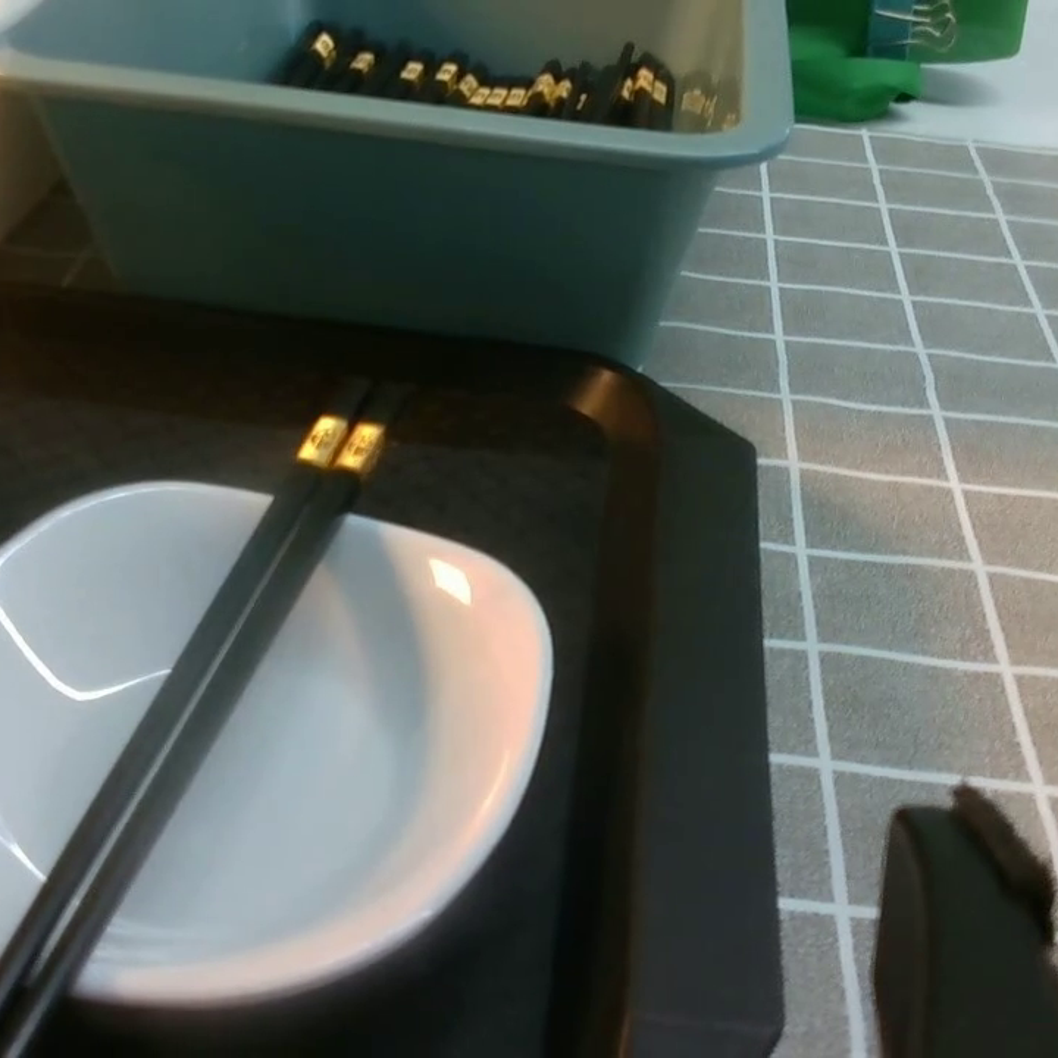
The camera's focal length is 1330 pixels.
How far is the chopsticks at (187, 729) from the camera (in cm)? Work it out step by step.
Physical size ~ 1.4 cm
Endpoints: (149, 707), (212, 744)
Size in pixels = sqrt((212 - 149)**2 + (744 - 707)**2) = 73 px
Depth = focal length * physical size / size in pixels = 1330 * 1.4 / 73 = 25.5 cm
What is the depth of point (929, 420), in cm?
41.6
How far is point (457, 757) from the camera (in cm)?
26.9
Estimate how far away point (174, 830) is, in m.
0.262
